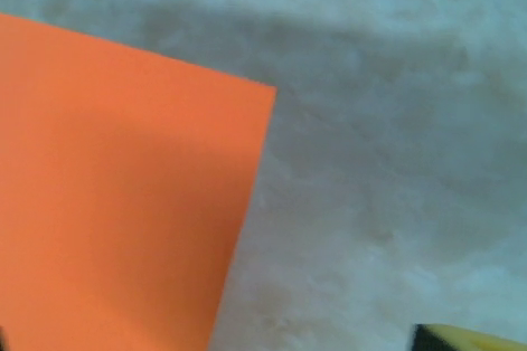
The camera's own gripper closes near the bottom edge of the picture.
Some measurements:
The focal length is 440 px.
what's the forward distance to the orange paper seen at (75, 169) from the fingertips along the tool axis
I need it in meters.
0.093 metres.

